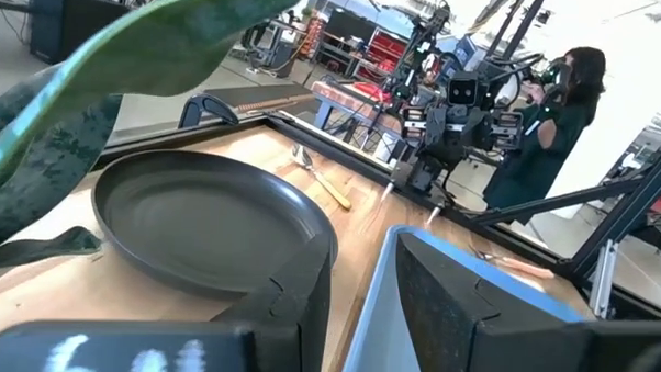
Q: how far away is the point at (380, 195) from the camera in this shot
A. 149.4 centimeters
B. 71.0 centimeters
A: B
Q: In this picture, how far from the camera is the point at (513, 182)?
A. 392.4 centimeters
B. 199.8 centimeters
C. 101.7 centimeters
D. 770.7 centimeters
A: B
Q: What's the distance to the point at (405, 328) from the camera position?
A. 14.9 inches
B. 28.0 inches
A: A
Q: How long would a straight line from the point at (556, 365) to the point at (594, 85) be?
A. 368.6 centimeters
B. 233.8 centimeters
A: B
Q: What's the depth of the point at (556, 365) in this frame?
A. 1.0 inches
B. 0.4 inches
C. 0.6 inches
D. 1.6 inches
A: D
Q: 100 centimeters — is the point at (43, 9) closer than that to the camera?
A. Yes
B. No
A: B
